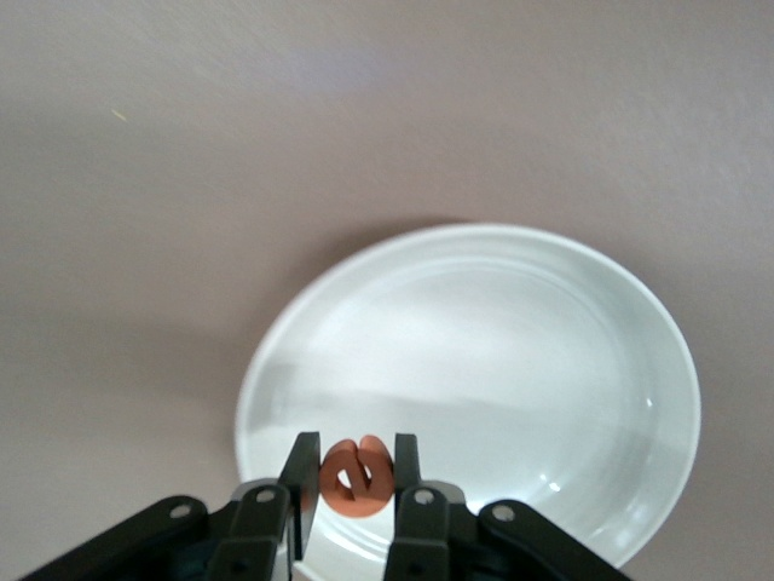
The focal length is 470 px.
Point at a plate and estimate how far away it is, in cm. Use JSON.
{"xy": [498, 341], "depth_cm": 20.8}
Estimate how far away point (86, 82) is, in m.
0.179
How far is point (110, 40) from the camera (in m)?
0.175
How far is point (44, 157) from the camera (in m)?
0.186
